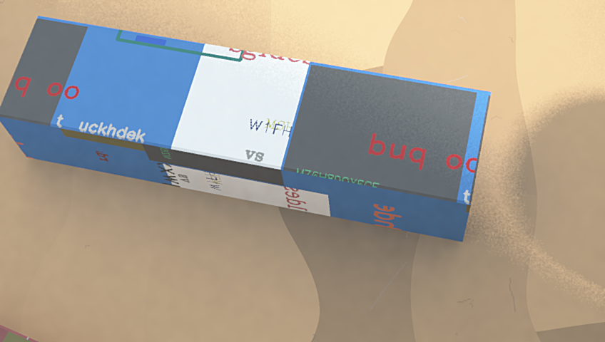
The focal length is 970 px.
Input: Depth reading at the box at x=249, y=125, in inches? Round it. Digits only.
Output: 14
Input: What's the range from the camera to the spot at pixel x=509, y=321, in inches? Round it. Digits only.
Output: 14
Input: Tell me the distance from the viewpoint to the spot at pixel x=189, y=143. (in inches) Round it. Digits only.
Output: 14
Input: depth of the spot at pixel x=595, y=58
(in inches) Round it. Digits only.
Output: 16
